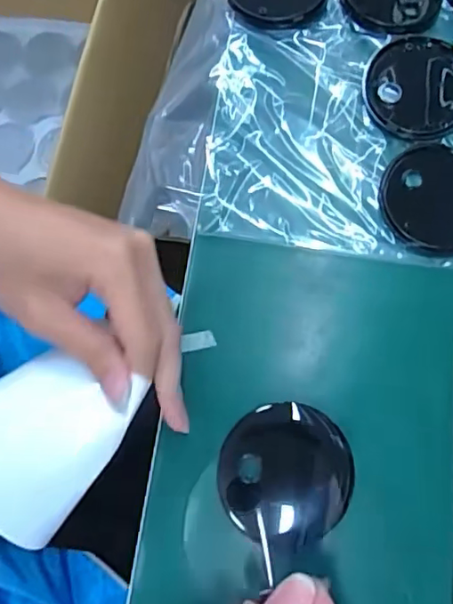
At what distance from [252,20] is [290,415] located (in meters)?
0.280

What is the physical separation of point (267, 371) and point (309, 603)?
12.8 cm

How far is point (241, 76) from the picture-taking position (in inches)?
15.16

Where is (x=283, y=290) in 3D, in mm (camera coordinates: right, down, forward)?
(38, -8, 354)

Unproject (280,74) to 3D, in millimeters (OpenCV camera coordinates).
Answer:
(41, -168, 389)

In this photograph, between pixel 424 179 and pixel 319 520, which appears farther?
pixel 424 179

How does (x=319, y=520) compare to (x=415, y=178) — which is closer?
(x=319, y=520)

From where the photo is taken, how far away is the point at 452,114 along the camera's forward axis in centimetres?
35.6

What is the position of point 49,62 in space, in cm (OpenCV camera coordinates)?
(-27.3, -37.6, 86.5)

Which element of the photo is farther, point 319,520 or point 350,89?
point 350,89

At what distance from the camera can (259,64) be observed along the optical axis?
0.385 meters

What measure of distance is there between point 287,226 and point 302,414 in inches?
4.79

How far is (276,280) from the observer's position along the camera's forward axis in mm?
356

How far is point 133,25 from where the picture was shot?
70.9 centimetres

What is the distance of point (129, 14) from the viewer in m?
0.698

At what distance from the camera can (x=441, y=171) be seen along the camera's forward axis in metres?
0.356

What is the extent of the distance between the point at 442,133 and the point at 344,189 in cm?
7.9

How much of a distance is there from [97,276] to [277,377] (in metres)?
0.128

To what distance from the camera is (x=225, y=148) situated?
37.3 cm

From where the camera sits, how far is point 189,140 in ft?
1.519

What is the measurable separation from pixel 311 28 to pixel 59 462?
1.078 ft
